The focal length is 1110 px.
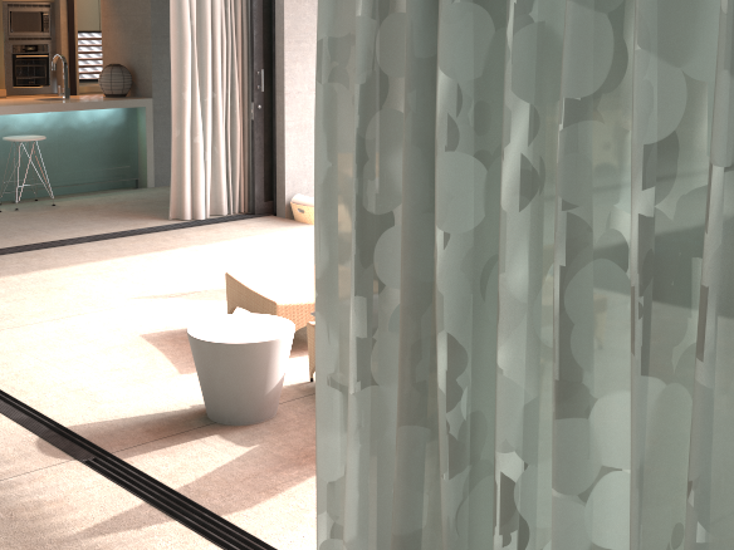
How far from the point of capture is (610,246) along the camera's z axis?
6.98ft

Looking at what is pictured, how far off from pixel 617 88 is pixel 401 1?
0.65 m

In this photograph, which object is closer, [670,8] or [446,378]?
[670,8]

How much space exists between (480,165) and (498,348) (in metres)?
0.38

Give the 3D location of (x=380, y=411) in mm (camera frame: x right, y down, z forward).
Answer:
(32, 316, 2645)

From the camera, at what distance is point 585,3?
1.97 meters

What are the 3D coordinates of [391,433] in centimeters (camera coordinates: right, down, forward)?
(6, 37, 267)

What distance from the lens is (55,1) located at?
40.4ft

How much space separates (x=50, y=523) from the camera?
3995 mm

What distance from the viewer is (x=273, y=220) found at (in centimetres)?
963

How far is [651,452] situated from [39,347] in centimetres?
462

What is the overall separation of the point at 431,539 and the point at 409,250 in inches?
26.7

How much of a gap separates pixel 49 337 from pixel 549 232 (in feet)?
15.0

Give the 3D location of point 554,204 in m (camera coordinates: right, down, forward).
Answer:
(0.38, -0.14, 2.21)

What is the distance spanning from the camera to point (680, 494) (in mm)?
2112

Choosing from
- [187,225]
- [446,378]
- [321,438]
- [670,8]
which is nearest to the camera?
[670,8]

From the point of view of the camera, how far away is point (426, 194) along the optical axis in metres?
2.37

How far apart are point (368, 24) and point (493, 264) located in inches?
23.9

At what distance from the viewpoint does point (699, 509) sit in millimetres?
1956

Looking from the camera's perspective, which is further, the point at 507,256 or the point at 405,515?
the point at 405,515

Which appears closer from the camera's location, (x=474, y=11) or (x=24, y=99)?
(x=474, y=11)

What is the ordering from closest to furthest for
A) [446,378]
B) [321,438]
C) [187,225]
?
[446,378], [321,438], [187,225]

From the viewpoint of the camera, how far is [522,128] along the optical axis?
7.01 ft
